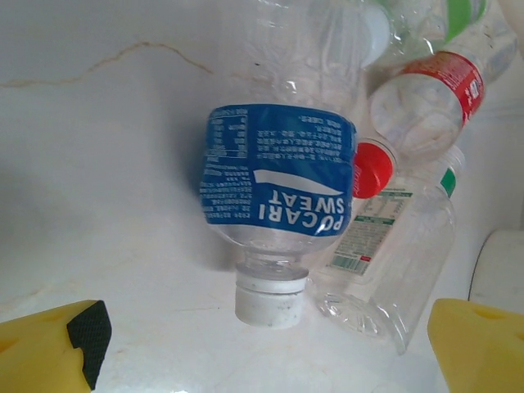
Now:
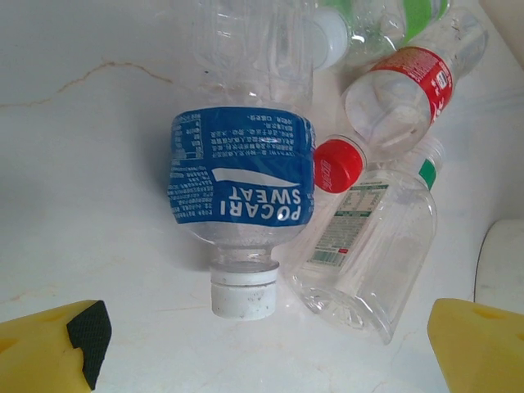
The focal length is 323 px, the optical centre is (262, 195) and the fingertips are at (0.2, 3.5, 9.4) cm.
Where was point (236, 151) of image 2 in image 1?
[283, 153]
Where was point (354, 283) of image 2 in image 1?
[375, 292]
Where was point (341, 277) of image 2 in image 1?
[363, 285]
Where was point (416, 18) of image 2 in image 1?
[456, 22]
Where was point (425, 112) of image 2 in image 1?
[457, 121]
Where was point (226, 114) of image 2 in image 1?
[276, 112]
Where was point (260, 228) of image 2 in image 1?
[300, 237]
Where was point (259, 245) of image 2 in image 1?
[292, 252]
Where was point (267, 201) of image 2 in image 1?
[311, 208]
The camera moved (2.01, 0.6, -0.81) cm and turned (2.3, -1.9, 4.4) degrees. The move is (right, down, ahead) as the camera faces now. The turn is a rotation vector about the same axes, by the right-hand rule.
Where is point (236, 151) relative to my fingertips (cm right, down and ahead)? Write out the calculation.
Same point in image 1: (283, 153)
Lens distortion: small
Corrected for the turn = (283, 153) rotated by (-2.3, 1.9, -4.4) degrees = (291, 164)
Shift in x = 291 - 236 = 55 px
Pixels from centre = 291 - 262 = 29 px
Depth = (focal length * move right - pixels from centre * move ahead) / shift = (323 * 2.01 - 29 * (-0.81)) / 55 = (649.23 - (-23.49)) / 55 = 672.72 / 55 = 12.2 cm
Right of the camera = (x - centre x) * depth / focal length = (236 - 262) * 12.2 / 323 = -1.0 cm
Down from the camera = (y - centre y) * depth / focal length = (151 - 195) * 12.2 / 323 = -1.7 cm
Offset = (right, down, depth) - fingertips = (-1.0, -1.7, 12.2) - (0.2, 3.5, 9.4) = (-1.2, -5.2, 2.8) cm
If I closed now, would that point be between the fingertips? no
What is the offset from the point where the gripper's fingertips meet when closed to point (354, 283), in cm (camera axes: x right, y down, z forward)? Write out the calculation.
Same point in image 1: (375, 292)
Lens distortion: small
Corrected for the turn = (375, 292) rotated by (-2.3, 1.9, -4.4) degrees = (397, 298)
Shift in x = 397 - 354 = 43 px
Pixels from centre = 397 - 262 = 135 px
Depth = (focal length * move right - pixels from centre * move ahead) / shift = (323 * 2.01 - 135 * (-0.81)) / 43 = (649.23 - (-109.35)) / 43 = 758.58 / 43 = 17.6 cm
Right of the camera = (x - centre x) * depth / focal length = (354 - 262) * 17.6 / 323 = 5.0 cm
Down from the camera = (y - centre y) * depth / focal length = (283 - 195) * 17.6 / 323 = 4.8 cm
Offset = (right, down, depth) - fingertips = (5.0, 4.8, 17.6) - (0.2, 3.5, 9.4) = (4.8, 1.3, 8.2) cm
If I closed now, would that point be between the fingertips? no
